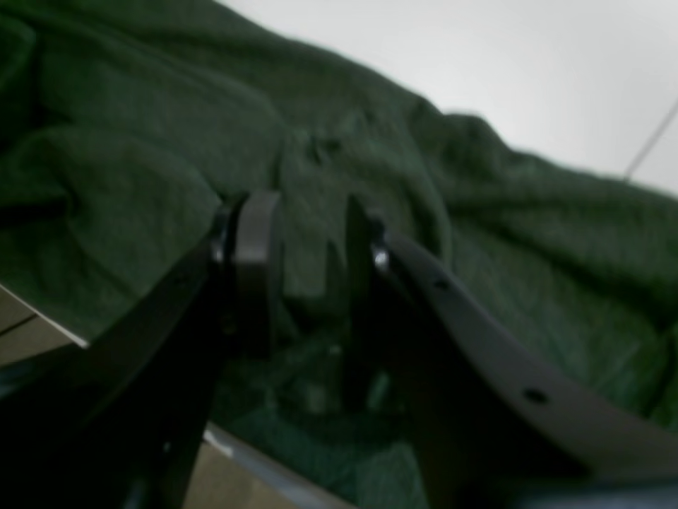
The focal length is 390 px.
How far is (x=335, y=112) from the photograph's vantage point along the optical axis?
0.170 meters

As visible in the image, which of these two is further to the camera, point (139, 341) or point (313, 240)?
point (313, 240)

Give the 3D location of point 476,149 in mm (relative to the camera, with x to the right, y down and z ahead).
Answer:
(56, -44, 166)

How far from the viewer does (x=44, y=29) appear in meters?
0.179

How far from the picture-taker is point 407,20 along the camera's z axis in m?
0.184

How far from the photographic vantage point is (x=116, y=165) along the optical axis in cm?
16.8

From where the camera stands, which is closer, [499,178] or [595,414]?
[595,414]

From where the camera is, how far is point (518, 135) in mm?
182

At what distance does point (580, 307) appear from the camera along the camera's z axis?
0.163m

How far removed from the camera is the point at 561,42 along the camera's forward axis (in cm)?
18.1

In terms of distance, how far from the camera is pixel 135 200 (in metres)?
0.168

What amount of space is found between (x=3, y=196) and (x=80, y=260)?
0.159 ft

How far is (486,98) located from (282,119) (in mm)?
94

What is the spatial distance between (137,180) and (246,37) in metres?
0.085

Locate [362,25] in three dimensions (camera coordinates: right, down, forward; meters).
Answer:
(0.011, -0.109, 0.186)

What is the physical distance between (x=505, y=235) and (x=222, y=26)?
16.2cm

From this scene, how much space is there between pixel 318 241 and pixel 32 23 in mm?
183

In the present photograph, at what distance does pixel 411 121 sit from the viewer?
174 millimetres

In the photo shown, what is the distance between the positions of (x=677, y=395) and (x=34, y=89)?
30.8 cm

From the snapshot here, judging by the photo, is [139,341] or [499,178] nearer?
[139,341]

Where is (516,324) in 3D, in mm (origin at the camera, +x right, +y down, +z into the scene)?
(70, 28, 160)
